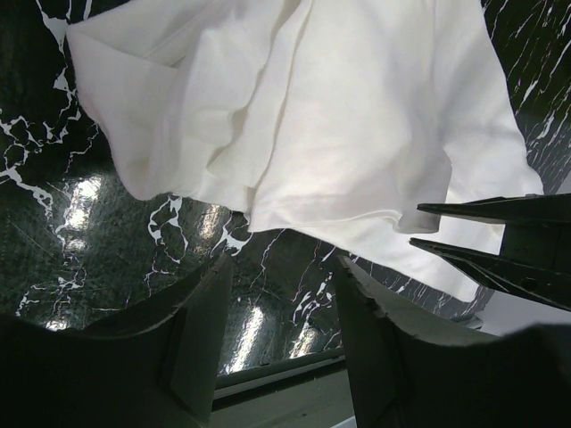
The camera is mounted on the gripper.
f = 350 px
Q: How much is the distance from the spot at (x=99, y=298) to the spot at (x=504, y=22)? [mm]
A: Estimated: 397mm.
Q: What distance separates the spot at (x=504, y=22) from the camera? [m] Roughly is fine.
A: Approximately 0.31m.
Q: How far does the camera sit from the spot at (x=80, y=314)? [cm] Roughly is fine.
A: I'd say 19cm.
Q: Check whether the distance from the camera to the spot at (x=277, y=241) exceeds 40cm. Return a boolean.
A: false
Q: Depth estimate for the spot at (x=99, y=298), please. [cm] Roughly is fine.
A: It's 20cm away.
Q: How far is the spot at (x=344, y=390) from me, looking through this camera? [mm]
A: Depth: 478mm.
